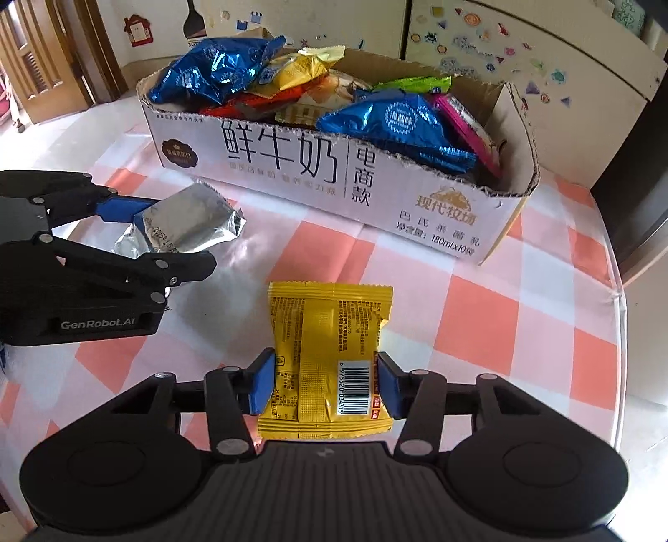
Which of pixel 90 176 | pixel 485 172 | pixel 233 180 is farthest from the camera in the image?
pixel 233 180

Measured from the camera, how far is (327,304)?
0.472ft

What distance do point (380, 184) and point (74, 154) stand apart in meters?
1.15

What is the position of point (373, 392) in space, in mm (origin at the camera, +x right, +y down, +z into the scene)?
(20, 46, 128)

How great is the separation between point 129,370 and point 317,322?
0.13 metres

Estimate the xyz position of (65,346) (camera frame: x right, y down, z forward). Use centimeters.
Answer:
(-19.5, 4.6, 16.8)

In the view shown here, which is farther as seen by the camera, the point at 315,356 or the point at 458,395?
the point at 315,356

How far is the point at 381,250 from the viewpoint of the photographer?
202 mm

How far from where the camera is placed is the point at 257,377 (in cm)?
10.6

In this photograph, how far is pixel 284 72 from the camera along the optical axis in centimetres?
18.4

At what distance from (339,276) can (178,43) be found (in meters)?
1.15

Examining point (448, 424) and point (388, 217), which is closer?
point (448, 424)

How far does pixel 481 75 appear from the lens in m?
0.23

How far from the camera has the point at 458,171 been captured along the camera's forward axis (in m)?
0.16

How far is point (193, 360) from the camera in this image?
167 millimetres

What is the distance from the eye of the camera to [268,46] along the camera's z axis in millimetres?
187

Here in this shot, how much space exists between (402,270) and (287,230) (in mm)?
82

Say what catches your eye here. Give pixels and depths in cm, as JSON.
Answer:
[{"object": "yellow packet", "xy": [328, 355], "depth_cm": 13.4}, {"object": "checked table", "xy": [479, 329], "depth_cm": 17.5}, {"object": "cardboard box", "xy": [334, 175], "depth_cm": 18.0}]
